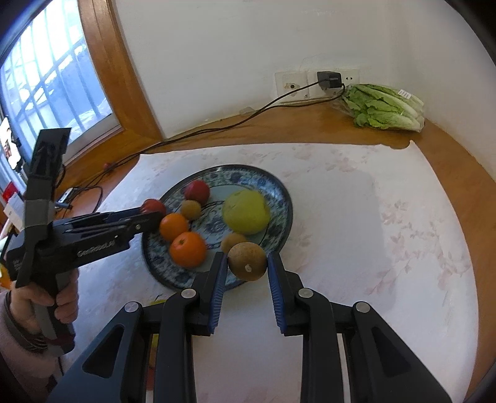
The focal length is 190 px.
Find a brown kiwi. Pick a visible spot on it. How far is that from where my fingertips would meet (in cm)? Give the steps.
Where the fingertips would meet: at (248, 261), depth ≈ 12.9 cm
Brown kiwi: at (247, 261), depth ≈ 10.8 cm
Forward = object depth - fingertip depth = 10.8 - 12.9 = -2.1 cm
Right of the fingertips ≈ -0.1 cm
Down from the fingertips ≈ -0.6 cm
Straight-line distance = sqrt(forward^2 + right^2 + down^2) = sqrt((-2.1)^2 + (-0.1)^2 + (-0.6)^2) = 2.2 cm
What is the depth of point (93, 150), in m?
0.423
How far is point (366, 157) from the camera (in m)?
0.241
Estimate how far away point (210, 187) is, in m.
0.256
